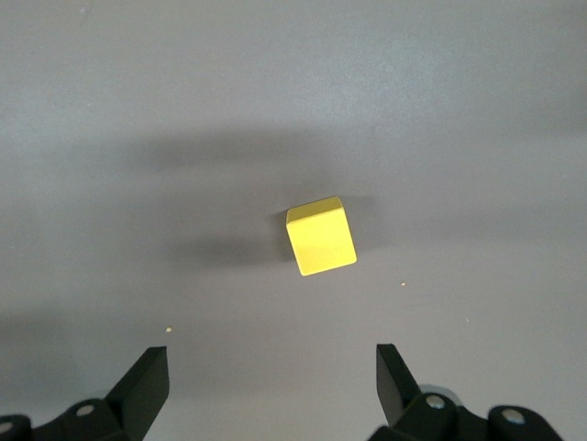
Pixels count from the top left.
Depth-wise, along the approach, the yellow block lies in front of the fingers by 13.0 cm.
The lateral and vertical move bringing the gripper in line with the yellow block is 3.1 cm right and 3.7 cm up.
